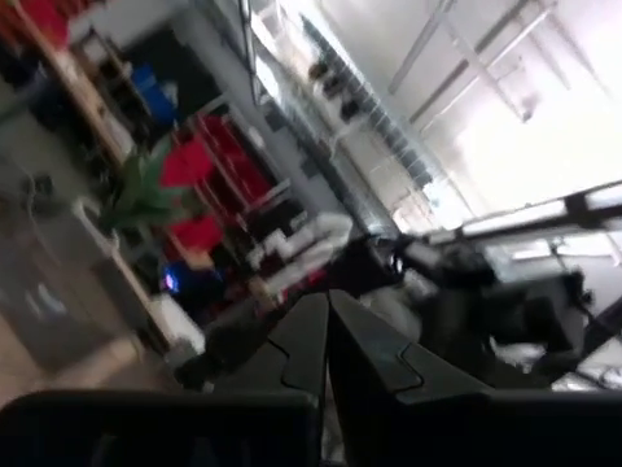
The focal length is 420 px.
<question>Need depth of the point at (447,166) from the camera. [feet] A rough figure will do.</question>
<answer>approx. 12 ft</answer>
<question>camera to the point at (491,65) longer than camera to the point at (428,339)? True or false?</question>
<answer>true</answer>
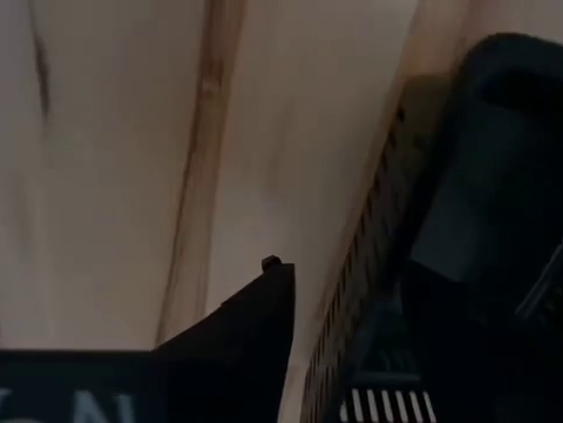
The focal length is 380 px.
<question>camera to the point at (34,88) longer than camera to the point at (182,252)? True or false?</question>
<answer>false</answer>
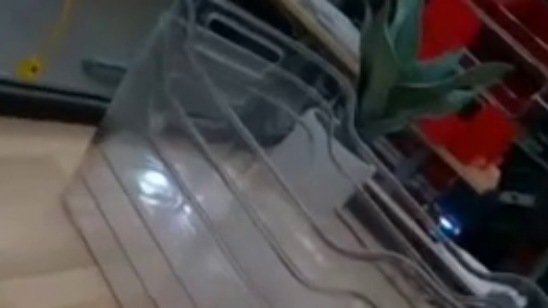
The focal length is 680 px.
<question>camera to the point at (59,32) longer than camera to the point at (105,180)? True or false?</question>
<answer>true</answer>
